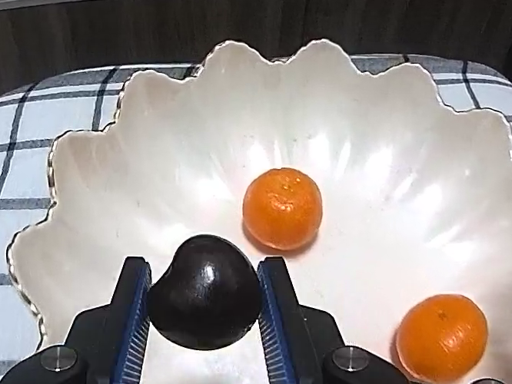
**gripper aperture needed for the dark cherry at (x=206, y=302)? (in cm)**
2.5 cm

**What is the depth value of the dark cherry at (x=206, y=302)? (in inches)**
4.1 in

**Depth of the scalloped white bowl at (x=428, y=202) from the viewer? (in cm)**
27.3 cm

